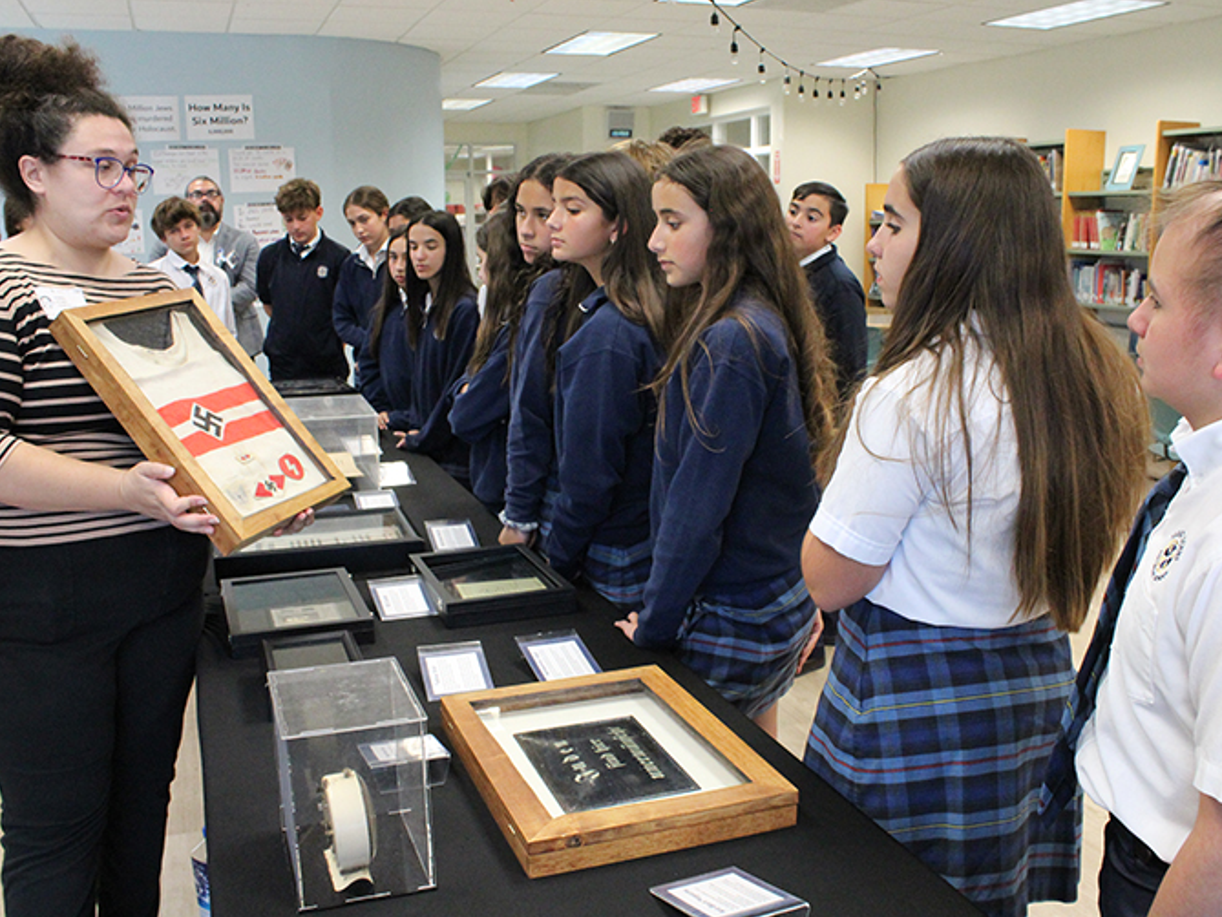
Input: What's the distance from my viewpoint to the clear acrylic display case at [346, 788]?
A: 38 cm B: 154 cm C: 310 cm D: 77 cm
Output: B: 154 cm
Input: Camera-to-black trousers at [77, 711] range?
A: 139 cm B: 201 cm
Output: B: 201 cm
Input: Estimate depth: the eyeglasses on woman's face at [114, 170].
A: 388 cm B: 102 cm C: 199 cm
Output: C: 199 cm
